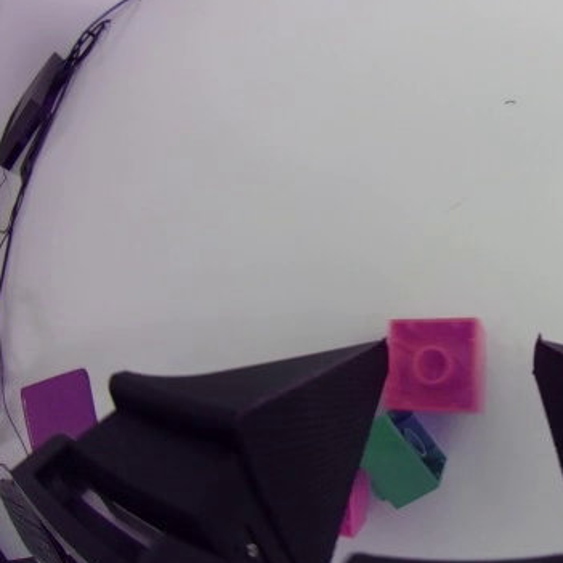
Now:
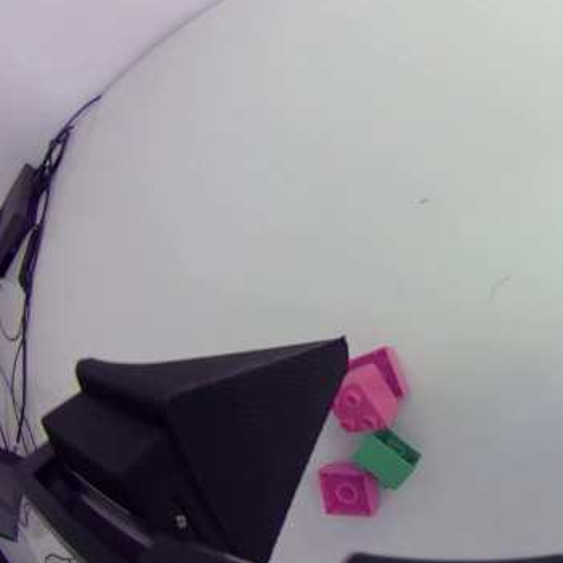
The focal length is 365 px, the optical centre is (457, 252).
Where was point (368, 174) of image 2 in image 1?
[443, 61]
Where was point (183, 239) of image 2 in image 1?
[190, 119]
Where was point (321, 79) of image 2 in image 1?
out of view
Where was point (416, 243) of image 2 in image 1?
[498, 151]
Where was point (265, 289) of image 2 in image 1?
[272, 183]
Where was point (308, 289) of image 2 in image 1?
[331, 189]
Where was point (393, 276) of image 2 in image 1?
[458, 189]
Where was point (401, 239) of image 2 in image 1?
[478, 143]
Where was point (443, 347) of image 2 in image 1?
[514, 303]
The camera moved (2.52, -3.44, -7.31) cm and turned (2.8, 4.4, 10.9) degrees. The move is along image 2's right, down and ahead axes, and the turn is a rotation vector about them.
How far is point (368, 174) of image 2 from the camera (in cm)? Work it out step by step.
Match in image 1: (443, 61)
Lens distortion: too large to triangulate
Estimated depth: about 25.8 cm
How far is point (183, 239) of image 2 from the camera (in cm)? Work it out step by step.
Match in image 1: (190, 119)
Lens distortion: too large to triangulate
Estimated depth: about 25.2 cm
